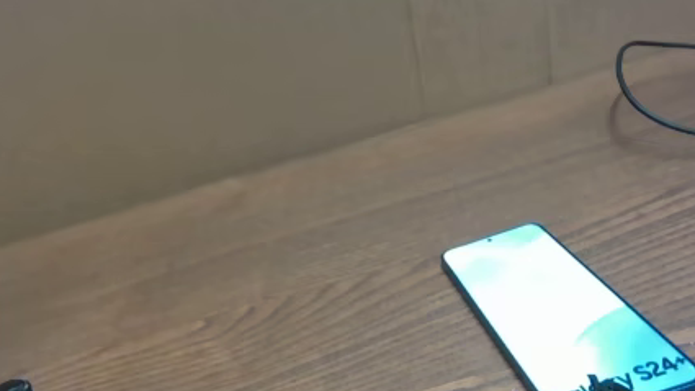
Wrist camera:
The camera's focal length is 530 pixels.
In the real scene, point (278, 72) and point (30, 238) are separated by 38.5 cm, point to point.
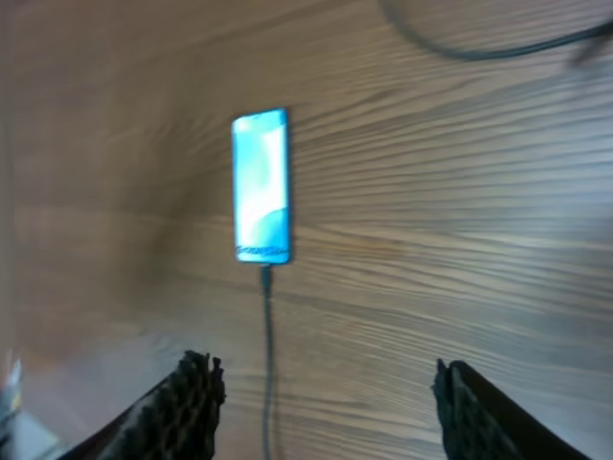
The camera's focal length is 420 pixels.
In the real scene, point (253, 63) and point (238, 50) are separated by 3.0 cm, point to point.
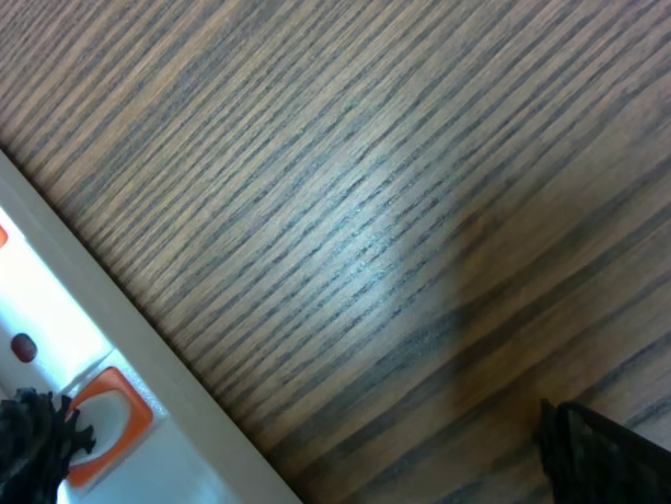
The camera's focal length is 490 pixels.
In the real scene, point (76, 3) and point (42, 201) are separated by 5.5 cm, point to point.
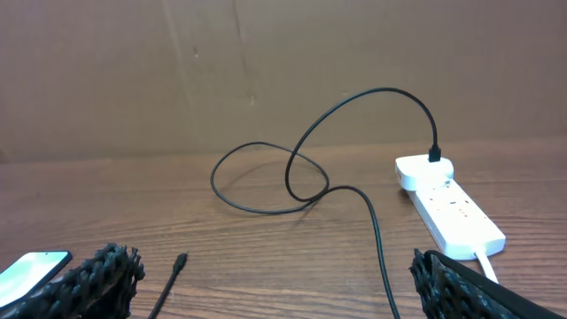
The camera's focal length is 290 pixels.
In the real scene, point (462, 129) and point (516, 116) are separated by 9.1 cm, point to point.
